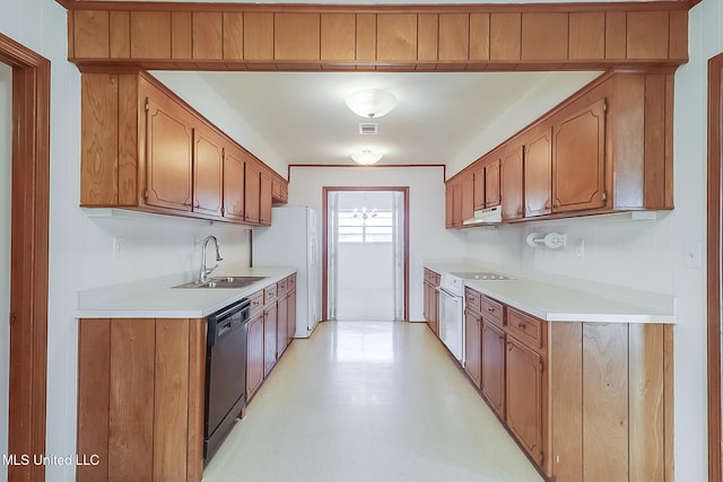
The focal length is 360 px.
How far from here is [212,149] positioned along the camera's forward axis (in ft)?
8.80

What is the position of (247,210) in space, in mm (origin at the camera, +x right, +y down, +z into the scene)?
(-1092, -293, 3506)

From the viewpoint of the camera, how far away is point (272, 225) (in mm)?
4566

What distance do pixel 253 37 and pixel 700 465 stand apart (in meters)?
2.86

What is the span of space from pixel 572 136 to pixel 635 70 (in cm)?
42

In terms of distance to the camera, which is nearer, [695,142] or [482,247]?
[695,142]

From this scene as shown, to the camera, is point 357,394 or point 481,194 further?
point 481,194

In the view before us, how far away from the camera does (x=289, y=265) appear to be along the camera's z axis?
4547mm

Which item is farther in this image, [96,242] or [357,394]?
[357,394]

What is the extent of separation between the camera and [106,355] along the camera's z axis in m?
1.84

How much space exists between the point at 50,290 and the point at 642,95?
2990mm

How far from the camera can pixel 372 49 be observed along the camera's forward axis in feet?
5.65

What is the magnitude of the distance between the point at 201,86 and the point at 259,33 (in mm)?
1225

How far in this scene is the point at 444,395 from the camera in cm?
289

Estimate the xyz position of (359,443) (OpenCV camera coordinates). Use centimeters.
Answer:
(-1, 125, 225)

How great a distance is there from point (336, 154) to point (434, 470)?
12.2ft

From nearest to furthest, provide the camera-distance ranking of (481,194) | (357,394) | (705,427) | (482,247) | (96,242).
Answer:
(705,427)
(96,242)
(357,394)
(481,194)
(482,247)

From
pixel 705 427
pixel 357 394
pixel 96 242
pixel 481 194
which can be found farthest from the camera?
pixel 481 194

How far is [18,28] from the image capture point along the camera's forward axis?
154 cm

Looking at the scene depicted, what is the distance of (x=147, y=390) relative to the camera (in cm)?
185

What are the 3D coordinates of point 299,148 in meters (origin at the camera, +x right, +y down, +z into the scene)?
(-0.77, -1.15, 4.53)

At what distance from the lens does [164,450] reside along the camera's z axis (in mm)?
1852

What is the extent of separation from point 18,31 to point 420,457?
9.34 ft
